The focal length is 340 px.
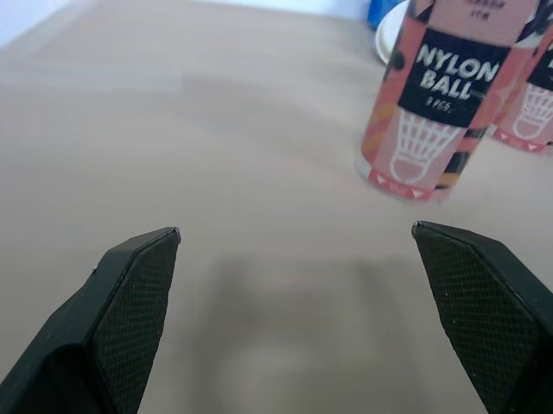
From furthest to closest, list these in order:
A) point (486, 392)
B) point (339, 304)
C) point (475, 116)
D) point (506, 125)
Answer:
point (506, 125)
point (475, 116)
point (339, 304)
point (486, 392)

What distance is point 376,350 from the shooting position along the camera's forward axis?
4.48 inches

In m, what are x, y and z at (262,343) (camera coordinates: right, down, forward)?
(-0.004, 0.047, 0.115)

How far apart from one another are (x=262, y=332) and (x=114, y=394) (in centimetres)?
6.3

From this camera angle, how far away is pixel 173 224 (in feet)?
0.498

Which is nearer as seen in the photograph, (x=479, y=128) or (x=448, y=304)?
(x=448, y=304)

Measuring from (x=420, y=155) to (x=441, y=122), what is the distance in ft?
0.069

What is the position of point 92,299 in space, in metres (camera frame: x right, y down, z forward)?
(-0.034, 0.017, 0.063)

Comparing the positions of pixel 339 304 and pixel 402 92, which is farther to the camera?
pixel 402 92

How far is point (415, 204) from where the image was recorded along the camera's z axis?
0.196 metres

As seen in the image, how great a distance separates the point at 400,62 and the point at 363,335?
0.136m

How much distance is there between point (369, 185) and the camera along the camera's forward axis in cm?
20.5

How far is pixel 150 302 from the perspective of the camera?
0.080 metres

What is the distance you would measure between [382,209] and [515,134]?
0.594 ft

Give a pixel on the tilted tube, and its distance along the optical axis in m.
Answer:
[432, 96], 0.166 m

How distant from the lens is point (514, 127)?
0.914 ft

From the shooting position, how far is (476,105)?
0.163m

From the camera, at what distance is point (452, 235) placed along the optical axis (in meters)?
0.083
